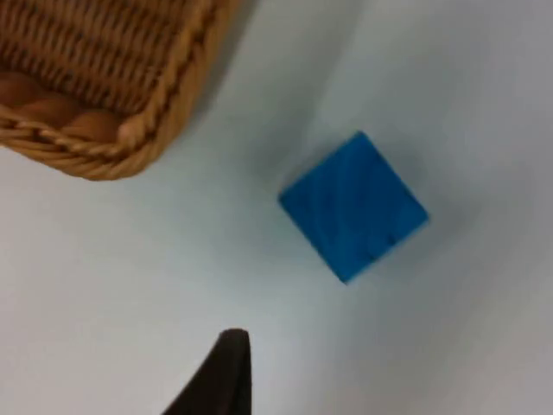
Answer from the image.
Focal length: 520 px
is the blue block at (353, 207) thinner than 8cm across
(Y/N)
=> Y
Camera-to-basket at (104, 104) range? Measure in centimeters.
=> 27.2
